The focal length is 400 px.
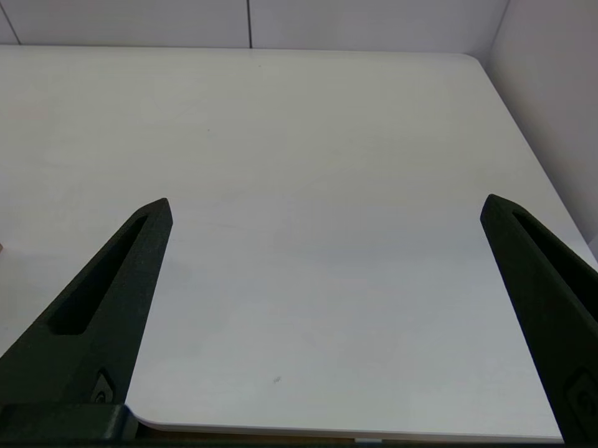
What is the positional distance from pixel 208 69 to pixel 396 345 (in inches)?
21.22

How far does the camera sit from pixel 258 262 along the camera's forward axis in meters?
0.395

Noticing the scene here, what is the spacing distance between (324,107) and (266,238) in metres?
0.265

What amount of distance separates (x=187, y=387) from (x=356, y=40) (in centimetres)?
61.7

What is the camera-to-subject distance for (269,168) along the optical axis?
0.494 meters

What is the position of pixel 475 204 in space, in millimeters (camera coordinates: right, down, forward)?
(200, -22, 460)

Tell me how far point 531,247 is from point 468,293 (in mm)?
301

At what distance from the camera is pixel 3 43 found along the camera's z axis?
2.315 feet

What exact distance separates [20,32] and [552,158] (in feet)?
2.842

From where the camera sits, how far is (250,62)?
2.254 ft

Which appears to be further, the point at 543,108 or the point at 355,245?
the point at 543,108

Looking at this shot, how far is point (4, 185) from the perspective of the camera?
461 millimetres

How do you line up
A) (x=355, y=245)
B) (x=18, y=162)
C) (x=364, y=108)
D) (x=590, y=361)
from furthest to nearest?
(x=364, y=108) > (x=18, y=162) > (x=355, y=245) > (x=590, y=361)

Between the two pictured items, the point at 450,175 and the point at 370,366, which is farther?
the point at 450,175

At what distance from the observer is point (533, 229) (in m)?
0.106

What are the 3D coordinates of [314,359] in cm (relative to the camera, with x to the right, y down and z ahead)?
(1.3, 11.1, 33.0)

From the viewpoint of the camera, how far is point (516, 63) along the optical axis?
24.62 inches

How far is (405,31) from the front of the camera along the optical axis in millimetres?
684

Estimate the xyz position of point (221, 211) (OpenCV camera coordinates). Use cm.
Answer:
(-8.6, -1.4, 44.2)

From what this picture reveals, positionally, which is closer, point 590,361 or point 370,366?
point 590,361

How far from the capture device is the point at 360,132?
551 mm

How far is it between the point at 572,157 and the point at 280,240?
368 millimetres

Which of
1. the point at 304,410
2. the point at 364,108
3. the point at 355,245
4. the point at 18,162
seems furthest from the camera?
the point at 364,108
